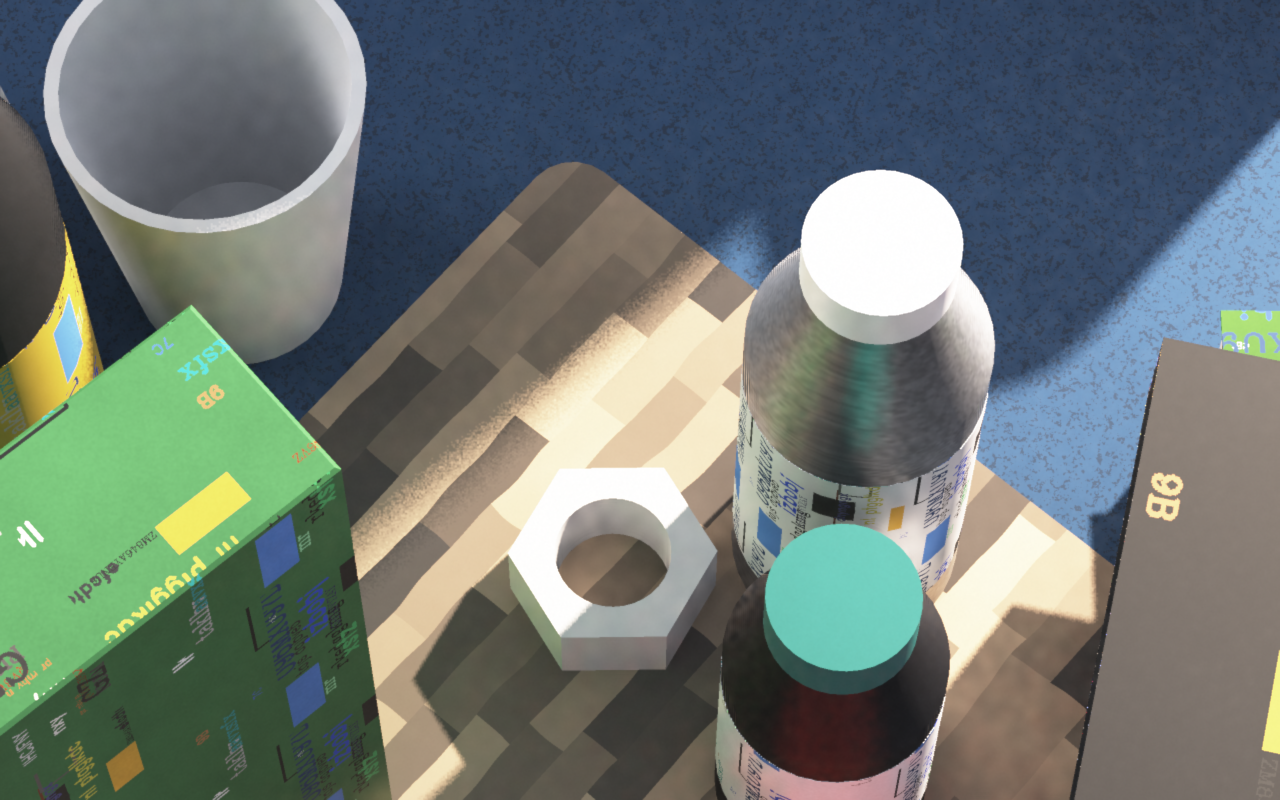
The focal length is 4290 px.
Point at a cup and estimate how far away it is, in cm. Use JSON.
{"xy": [214, 151], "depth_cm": 95.2}
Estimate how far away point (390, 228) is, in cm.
96.3
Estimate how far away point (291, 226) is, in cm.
87.9
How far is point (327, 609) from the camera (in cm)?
79.0
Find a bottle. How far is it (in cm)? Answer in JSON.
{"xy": [863, 380], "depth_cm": 81.5}
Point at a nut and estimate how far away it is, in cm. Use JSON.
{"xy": [598, 513], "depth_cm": 92.2}
